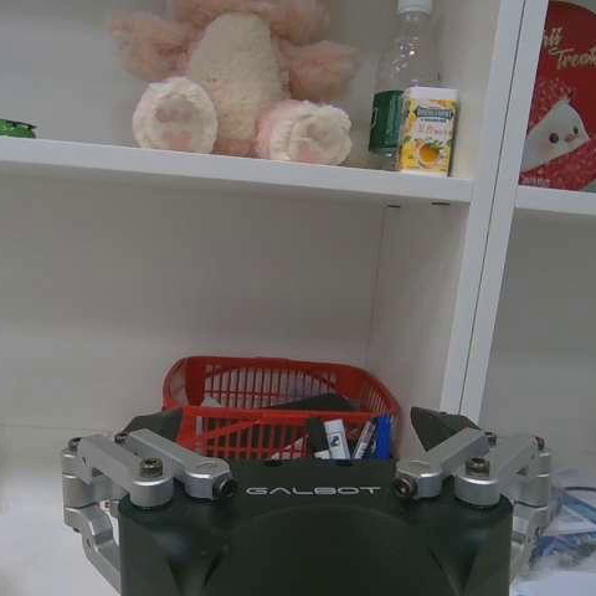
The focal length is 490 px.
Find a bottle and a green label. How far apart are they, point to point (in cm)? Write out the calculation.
Bottle: at (407, 65), depth ≈ 47.2 cm
Green label: at (388, 104), depth ≈ 47.6 cm
Difference in the image plane ≈ 4.2 cm
Depth difference = 47.6 − 47.2 = 0.4 cm
Straight-line distance = √(difference in the image plane² + depth difference²) = √(4.2² + 0.4²) = 4.2 cm
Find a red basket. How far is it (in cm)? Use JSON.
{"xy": [236, 431], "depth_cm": 48.2}
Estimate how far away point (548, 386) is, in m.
0.70
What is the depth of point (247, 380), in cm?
65.4
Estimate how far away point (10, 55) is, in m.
0.57
